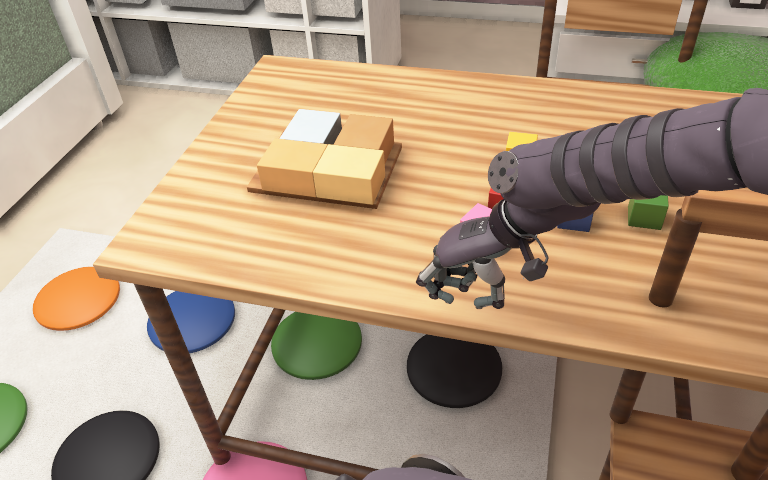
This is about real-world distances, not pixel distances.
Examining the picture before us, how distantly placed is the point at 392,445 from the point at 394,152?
31.56 inches

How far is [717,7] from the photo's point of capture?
211.1cm

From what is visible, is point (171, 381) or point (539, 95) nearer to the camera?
point (539, 95)

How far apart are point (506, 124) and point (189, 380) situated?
872 millimetres

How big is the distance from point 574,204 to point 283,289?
0.556m

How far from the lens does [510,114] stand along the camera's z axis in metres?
1.417

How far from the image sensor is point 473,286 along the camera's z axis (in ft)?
3.451

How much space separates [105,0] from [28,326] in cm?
164.2

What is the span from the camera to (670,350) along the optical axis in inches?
37.04

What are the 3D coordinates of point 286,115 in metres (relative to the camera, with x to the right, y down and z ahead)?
(-0.218, -0.279, 1.460)

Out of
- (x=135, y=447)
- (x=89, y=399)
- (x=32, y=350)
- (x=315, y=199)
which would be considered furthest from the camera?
(x=32, y=350)

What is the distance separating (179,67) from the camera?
325.0 cm

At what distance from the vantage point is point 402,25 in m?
3.540

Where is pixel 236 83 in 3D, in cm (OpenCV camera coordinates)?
(-70.2, -74.4, 310.2)

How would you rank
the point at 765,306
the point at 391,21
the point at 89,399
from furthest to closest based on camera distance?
the point at 391,21 → the point at 89,399 → the point at 765,306

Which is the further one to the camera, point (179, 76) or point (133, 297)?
point (179, 76)

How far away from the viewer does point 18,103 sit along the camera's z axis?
8.150ft

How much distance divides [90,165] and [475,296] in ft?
7.230

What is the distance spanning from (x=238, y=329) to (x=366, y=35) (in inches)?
53.77

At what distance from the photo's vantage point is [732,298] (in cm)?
100.6

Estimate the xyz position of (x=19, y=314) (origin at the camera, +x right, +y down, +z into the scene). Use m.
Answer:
(-1.169, 0.239, 2.091)

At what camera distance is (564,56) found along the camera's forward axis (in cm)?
221.0

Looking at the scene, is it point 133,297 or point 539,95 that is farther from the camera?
point 133,297
